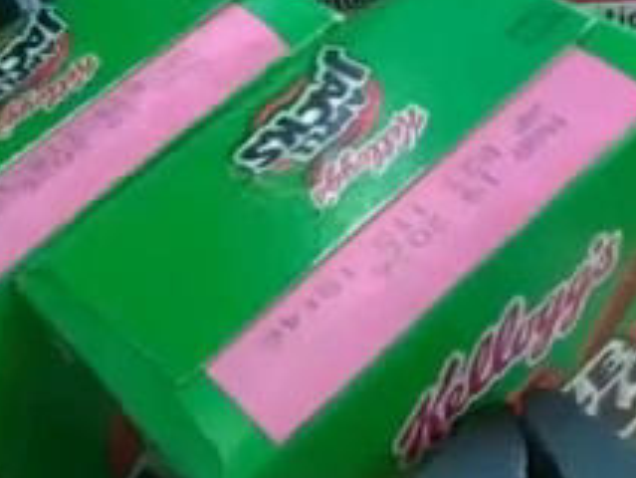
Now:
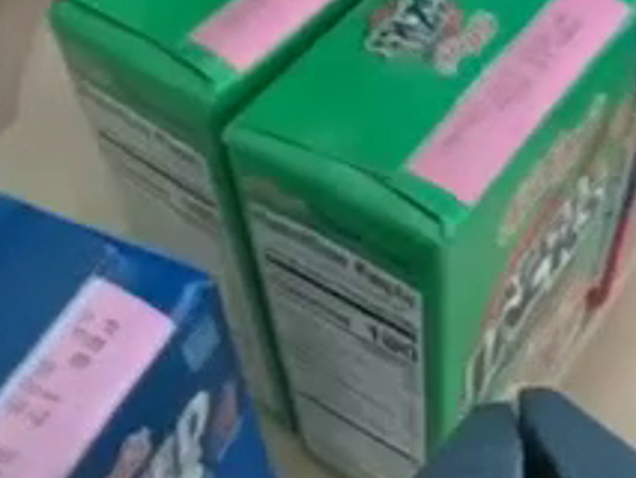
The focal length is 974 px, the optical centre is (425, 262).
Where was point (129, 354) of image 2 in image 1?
out of view
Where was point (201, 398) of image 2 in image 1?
out of view
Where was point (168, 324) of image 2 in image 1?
out of view
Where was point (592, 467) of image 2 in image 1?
on the gripper
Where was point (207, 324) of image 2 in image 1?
out of view
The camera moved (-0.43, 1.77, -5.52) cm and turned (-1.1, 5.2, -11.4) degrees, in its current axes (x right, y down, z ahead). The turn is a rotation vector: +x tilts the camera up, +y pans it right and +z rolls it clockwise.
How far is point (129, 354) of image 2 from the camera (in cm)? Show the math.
Match in image 1: out of view, so can't triangulate
Depth ≈ 12.7 cm
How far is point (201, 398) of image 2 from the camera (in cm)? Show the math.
Match in image 1: out of view, so can't triangulate
Depth ≈ 14.5 cm
